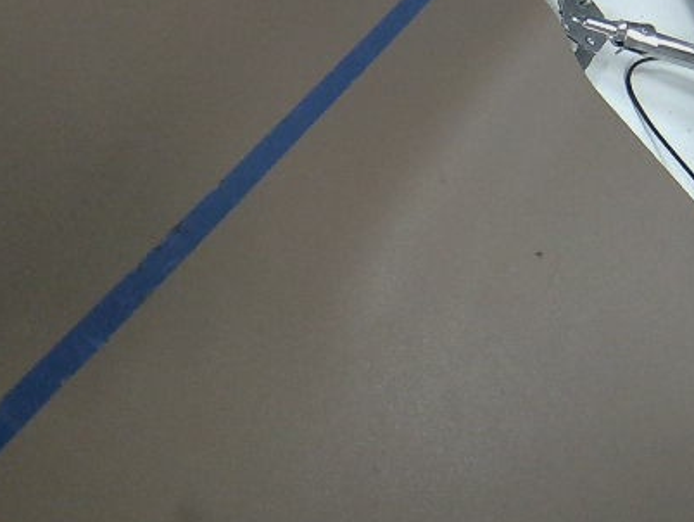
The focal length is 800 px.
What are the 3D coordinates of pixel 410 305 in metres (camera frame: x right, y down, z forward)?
(0.025, 0.017, 0.318)

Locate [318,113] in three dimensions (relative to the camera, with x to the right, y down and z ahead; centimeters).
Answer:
(-1.2, -6.0, 32.2)

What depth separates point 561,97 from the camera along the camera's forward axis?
0.41m

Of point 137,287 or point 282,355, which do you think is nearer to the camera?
point 137,287

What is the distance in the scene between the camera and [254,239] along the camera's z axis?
0.950 feet

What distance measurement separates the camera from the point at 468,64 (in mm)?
379

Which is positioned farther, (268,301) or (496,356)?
(496,356)

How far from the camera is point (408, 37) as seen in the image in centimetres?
36.3

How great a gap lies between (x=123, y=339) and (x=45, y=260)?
34 mm

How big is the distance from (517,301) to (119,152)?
0.584 ft

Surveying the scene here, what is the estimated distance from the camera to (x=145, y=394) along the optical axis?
25.2cm

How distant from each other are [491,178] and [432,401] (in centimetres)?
11.1

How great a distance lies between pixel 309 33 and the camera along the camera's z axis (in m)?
0.33

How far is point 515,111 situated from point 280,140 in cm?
13.5

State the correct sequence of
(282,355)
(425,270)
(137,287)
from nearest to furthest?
1. (137,287)
2. (282,355)
3. (425,270)

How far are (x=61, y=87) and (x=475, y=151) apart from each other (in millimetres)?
183

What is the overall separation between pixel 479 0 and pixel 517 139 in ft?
0.25

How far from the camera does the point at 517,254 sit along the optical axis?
0.36m

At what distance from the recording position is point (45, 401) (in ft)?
0.77

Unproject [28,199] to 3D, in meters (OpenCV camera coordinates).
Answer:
(-0.100, -0.019, 0.250)

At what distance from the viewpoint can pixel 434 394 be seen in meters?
0.31

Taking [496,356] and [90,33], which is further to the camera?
[496,356]

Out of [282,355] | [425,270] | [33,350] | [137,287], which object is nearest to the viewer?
[33,350]
